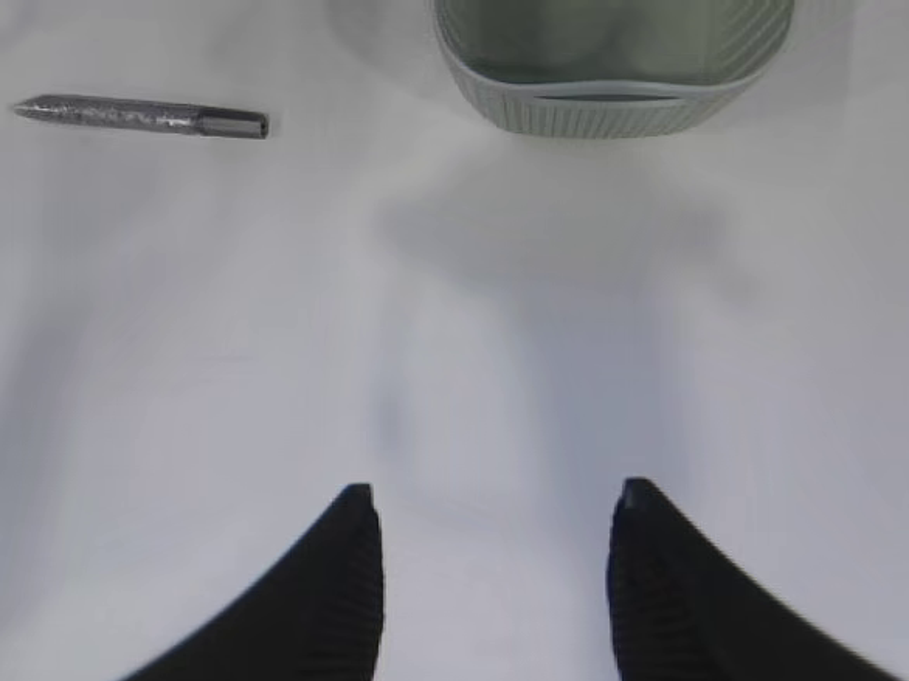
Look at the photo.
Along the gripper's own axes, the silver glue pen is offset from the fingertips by 6.9 in to the left, 0.6 in up and 12.3 in forward.
